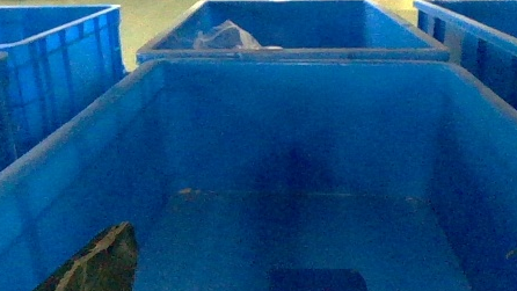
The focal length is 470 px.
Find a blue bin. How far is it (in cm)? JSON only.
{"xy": [326, 38], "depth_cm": 93.5}
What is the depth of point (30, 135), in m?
0.591
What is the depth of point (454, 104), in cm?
43.3
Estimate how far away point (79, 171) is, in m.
0.312
